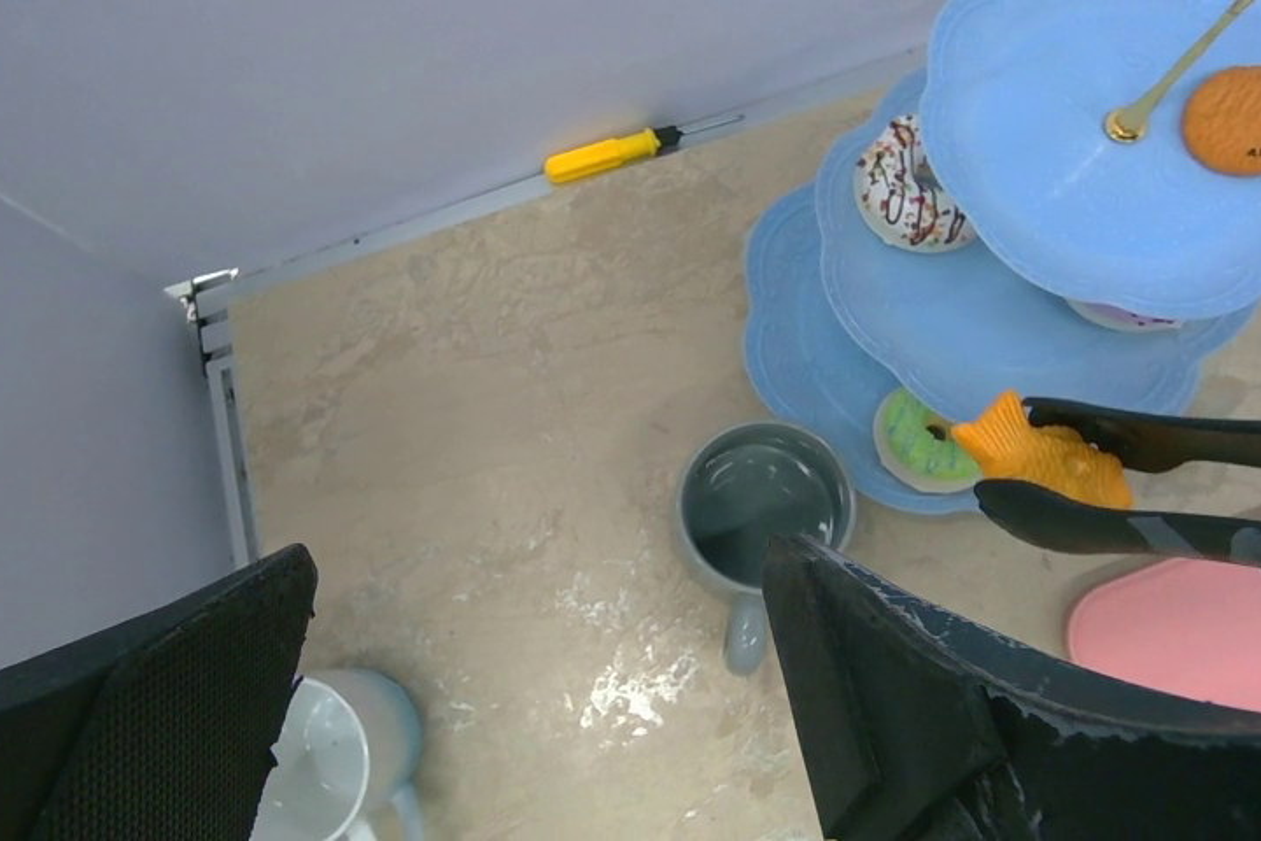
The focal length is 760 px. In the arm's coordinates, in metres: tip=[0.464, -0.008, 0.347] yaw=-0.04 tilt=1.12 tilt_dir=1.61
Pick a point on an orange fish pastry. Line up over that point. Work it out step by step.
Orange fish pastry: pixel (1044, 456)
Where the gripper would land: (661, 617)
Offset right in the picture ≈ 0.138 m
Offset up in the picture ≈ 0.041 m
Picture right, in the arm's axes = (cos(yaw), sin(yaw)) = (cos(-0.04), sin(-0.04)) = (0.999, -0.040)
Picture up, in the arm's axes = (-sin(yaw), cos(yaw)) = (0.040, 0.999)
Move = offset right · picture right + offset up · picture up = 0.138 · (0.999, -0.040) + 0.041 · (0.040, 0.999) = (0.140, 0.035) m
New position = tip + move = (0.464, -0.008) + (0.140, 0.035) = (0.604, 0.027) m
Length of the move = √(0.140² + 0.035²) = 0.144 m
Lined up already (within 0.02 m)? 0.144 ≥ 0.02, so no
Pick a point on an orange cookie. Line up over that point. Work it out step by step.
Orange cookie: pixel (1251, 118)
Where the gripper would land: (661, 617)
Offset right in the picture ≈ 0.227 m
Offset up in the picture ≈ 0.160 m
Picture right, in the arm's axes = (cos(yaw), sin(yaw)) = (cos(-0.04), sin(-0.04)) = (0.999, -0.040)
Picture up, in the arm's axes = (-sin(yaw), cos(yaw)) = (0.040, 0.999)
Move = offset right · picture right + offset up · picture up = 0.227 · (0.999, -0.040) + 0.160 · (0.040, 0.999) = (0.233, 0.151) m
New position = tip + move = (0.464, -0.008) + (0.233, 0.151) = (0.697, 0.143) m
Length of the move = √(0.233² + 0.151²) = 0.278 m
Lined up already (within 0.02 m)? 0.278 ≥ 0.02, so no
